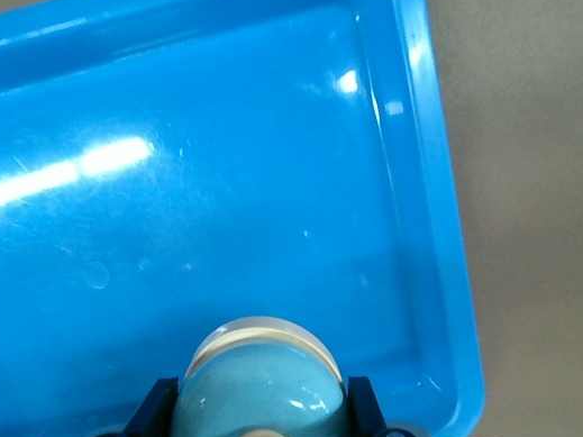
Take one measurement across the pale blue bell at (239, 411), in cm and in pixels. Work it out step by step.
Real size ≈ 5.4 cm
Edge pixels: (174, 411), (348, 411)
Apparent size = 348 - 174 = 174 px
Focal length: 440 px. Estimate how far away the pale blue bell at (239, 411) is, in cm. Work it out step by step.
Distance from the camera = focal length * real size / apparent size = 440 * 5.4 / 174 = 13.7 cm
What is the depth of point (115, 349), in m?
0.26
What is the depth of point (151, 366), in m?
0.26
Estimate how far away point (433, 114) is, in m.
0.20
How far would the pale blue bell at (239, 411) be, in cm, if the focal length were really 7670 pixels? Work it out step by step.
Distance from the camera = focal length * real size / apparent size = 7670 * 5.4 / 174 = 238.0 cm
